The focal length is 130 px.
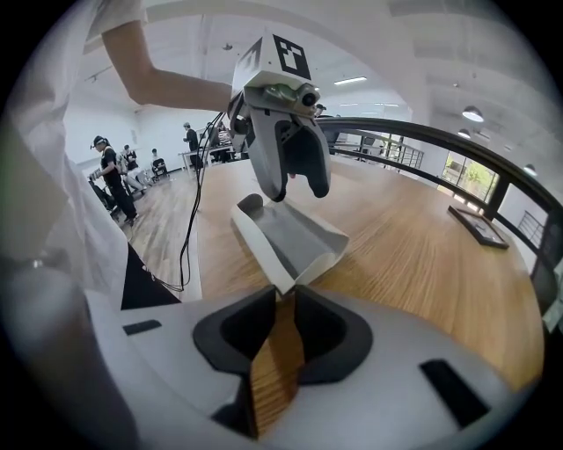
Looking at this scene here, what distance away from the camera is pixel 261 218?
0.186m

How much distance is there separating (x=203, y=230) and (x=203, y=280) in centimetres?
9.4

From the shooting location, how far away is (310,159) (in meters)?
0.163

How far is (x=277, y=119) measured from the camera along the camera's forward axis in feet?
0.377

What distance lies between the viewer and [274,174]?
0.357 feet

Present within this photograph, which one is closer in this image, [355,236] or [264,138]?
[264,138]

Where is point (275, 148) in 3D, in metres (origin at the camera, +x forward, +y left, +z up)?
(0.110, 0.008, 0.066)

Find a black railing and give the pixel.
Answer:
(422, 140)

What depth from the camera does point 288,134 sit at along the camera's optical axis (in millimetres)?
161

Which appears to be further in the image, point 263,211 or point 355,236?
point 263,211

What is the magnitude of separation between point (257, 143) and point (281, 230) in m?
0.099

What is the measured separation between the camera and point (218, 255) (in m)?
0.142

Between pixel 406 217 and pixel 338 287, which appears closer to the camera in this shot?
pixel 338 287

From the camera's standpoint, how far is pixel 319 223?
0.150m

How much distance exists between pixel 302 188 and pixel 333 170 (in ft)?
0.767

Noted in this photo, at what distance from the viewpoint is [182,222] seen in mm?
1652

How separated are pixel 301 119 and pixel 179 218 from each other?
7.606 feet

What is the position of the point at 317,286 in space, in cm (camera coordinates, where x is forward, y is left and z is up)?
(11.9, -3.1, -6.3)
